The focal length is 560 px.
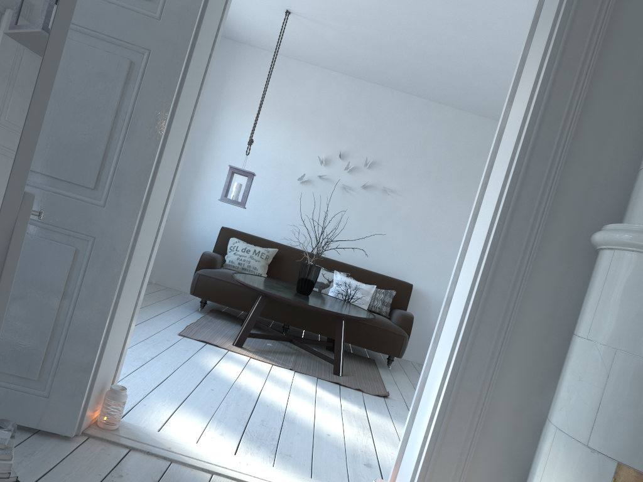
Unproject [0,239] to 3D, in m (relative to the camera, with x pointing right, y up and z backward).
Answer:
(-0.83, 0.03, -1.45)

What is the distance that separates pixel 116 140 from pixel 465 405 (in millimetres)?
1643

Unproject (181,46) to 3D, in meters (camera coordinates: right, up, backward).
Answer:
(-0.52, 0.76, -2.06)

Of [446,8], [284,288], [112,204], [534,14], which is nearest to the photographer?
[112,204]

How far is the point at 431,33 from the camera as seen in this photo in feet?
14.4

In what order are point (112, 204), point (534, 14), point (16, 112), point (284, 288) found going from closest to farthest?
1. point (16, 112)
2. point (112, 204)
3. point (534, 14)
4. point (284, 288)

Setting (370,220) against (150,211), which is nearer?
(150,211)

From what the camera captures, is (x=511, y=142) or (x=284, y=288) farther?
(x=284, y=288)

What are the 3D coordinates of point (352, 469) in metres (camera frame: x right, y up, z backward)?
(0.15, -1.04, -2.66)

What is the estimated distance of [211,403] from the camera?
9.71 feet

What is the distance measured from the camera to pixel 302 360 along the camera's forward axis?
4598 mm

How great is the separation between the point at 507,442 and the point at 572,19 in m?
1.63

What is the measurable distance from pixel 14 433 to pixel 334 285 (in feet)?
13.6

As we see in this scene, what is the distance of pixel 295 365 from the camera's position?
4.35m

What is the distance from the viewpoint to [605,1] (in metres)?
2.09

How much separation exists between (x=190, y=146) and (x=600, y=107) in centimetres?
475

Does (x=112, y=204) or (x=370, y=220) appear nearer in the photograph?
(x=112, y=204)

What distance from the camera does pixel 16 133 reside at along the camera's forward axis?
1.45 meters

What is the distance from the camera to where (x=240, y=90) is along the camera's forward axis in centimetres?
611

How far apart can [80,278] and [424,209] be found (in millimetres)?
4575

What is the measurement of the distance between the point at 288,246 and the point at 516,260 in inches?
157

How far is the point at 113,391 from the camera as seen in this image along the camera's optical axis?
7.43ft

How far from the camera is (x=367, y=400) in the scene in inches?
156
